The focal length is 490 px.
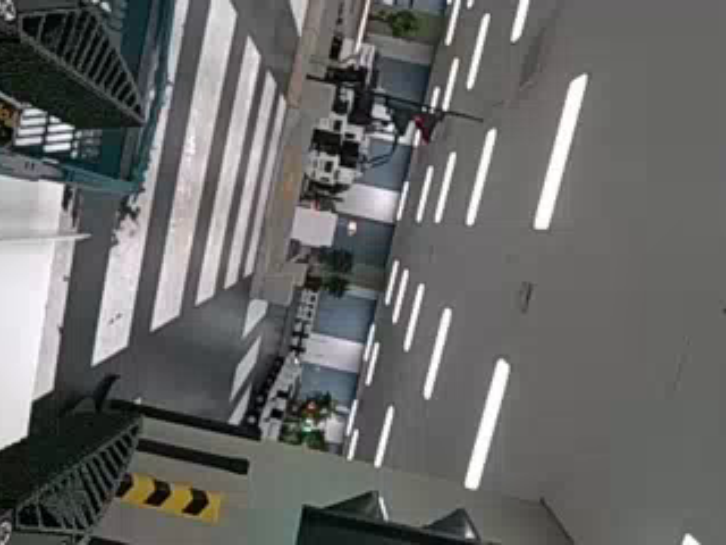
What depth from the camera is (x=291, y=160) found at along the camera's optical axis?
278.70 inches

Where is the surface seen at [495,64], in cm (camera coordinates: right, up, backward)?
(191.5, 302.1, -725.3)

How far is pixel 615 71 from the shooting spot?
359.6cm

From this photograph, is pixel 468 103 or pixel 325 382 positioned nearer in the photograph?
pixel 468 103

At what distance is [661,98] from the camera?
9.676 ft

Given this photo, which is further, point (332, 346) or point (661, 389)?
point (332, 346)

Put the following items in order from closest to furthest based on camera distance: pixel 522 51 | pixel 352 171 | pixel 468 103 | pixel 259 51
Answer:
1. pixel 259 51
2. pixel 522 51
3. pixel 468 103
4. pixel 352 171

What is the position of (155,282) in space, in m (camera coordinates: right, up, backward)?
(-1.313, -0.065, -3.024)

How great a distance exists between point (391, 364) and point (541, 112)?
21.009ft

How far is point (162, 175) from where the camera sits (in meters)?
2.768

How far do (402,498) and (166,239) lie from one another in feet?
6.914

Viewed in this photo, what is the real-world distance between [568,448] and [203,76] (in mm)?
3219

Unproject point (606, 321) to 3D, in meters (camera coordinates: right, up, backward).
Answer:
(1.417, -0.286, -2.966)

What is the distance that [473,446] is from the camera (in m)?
4.617

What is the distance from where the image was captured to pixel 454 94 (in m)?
9.946

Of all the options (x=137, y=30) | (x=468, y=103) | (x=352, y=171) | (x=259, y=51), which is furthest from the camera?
(x=352, y=171)

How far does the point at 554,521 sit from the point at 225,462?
196.0 centimetres

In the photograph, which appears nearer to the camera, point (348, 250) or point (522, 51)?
point (522, 51)

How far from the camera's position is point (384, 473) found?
303.8cm

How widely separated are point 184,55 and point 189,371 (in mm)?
2718

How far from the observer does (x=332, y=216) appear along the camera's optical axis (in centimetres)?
895.9

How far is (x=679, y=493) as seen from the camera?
2.125 m

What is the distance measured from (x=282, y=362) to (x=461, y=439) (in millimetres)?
8791
